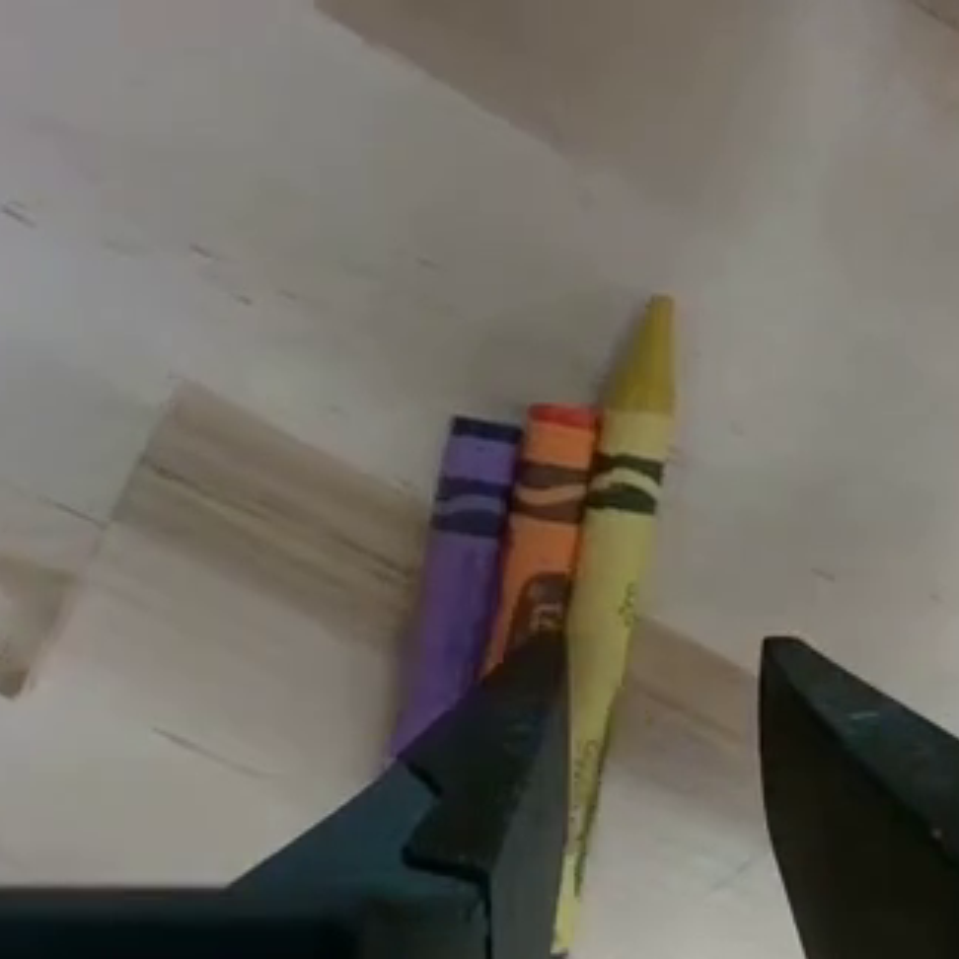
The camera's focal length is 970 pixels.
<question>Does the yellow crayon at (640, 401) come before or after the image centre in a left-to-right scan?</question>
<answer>after</answer>
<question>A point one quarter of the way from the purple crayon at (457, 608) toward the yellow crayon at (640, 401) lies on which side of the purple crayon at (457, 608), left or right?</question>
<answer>right</answer>
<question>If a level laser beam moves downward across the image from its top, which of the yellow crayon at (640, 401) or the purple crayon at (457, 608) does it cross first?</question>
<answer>the yellow crayon</answer>
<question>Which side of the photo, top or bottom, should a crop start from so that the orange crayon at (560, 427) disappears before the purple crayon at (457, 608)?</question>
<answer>top</answer>
